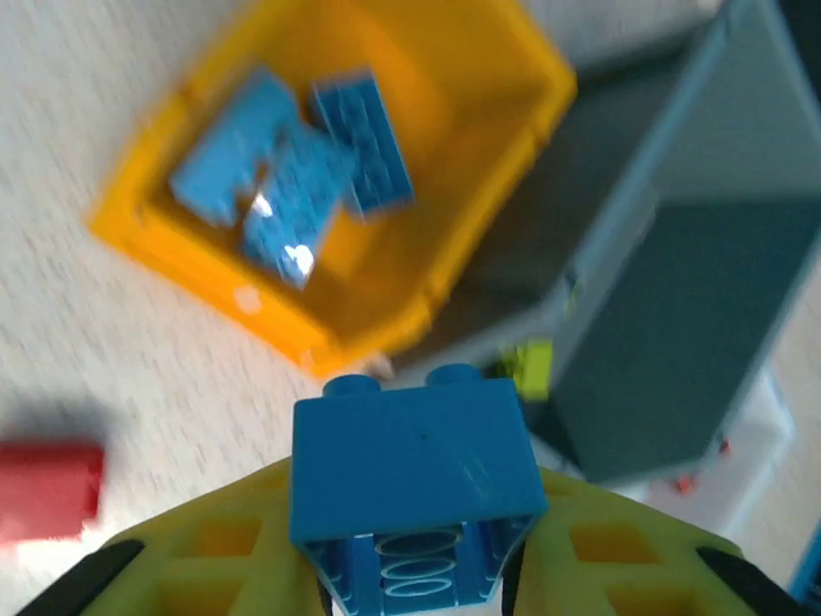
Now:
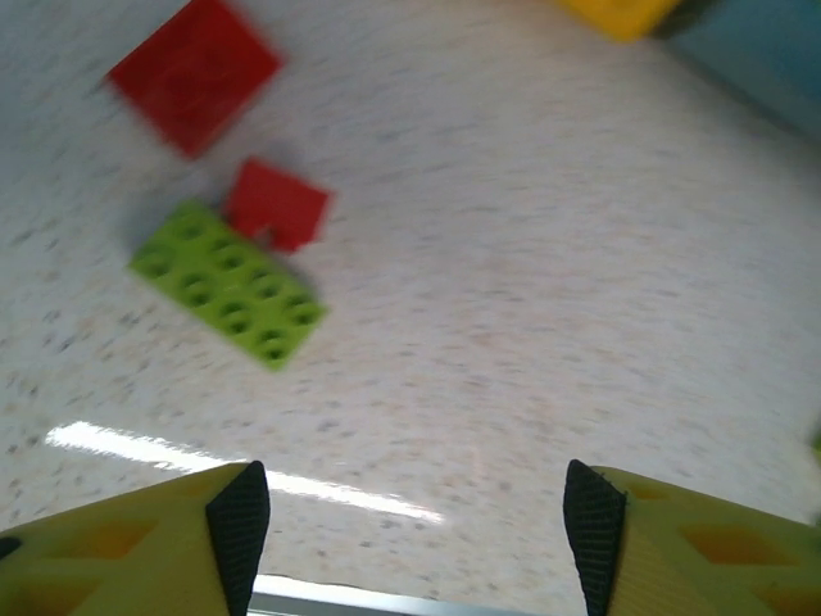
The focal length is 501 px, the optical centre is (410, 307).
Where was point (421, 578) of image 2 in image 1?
out of view
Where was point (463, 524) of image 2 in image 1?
out of view
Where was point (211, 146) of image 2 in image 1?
out of view
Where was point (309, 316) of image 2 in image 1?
out of view
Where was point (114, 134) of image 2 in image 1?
out of view
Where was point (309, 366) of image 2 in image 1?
out of view
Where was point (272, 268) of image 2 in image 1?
out of view
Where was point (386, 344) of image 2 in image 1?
out of view
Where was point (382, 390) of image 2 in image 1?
out of view
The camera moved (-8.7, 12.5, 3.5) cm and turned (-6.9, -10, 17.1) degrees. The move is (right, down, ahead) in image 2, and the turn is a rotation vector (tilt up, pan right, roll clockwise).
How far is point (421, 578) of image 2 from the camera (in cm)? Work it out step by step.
Same point in image 1: out of view, so can't triangulate
Depth: about 23.9 cm
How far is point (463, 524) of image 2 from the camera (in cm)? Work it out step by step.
Same point in image 1: out of view, so can't triangulate
Depth: about 24.4 cm
